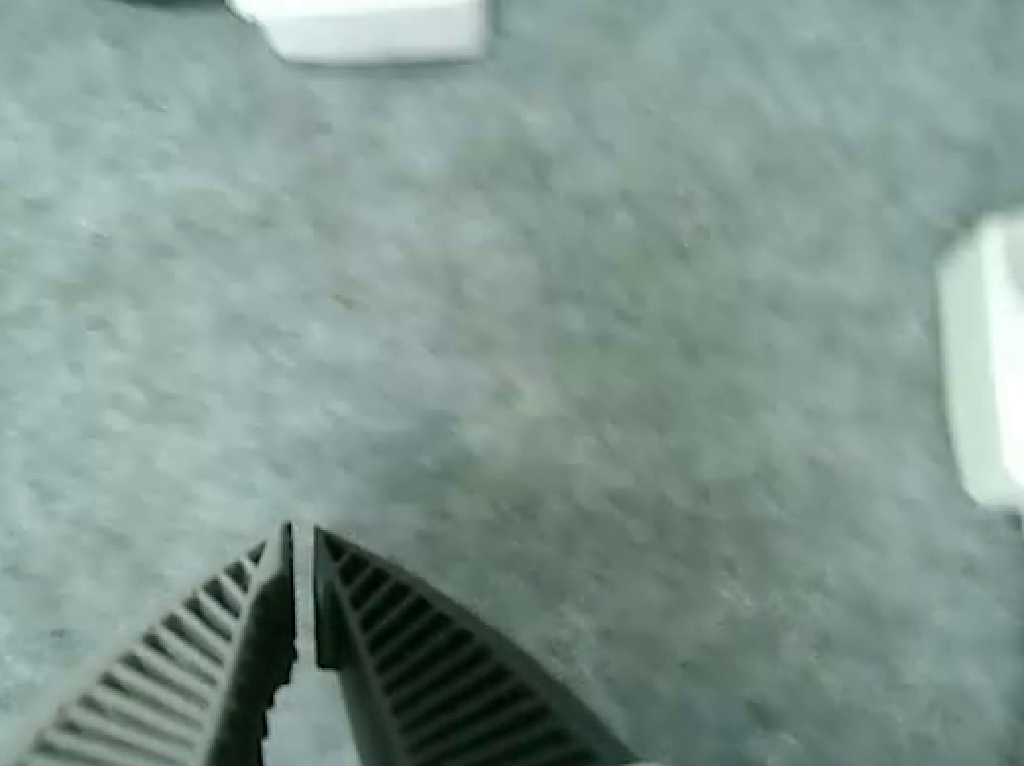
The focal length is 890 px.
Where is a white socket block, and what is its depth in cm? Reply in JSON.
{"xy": [981, 272], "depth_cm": 16.3}
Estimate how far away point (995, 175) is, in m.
0.183
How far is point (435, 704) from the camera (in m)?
0.092
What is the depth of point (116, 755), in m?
0.084
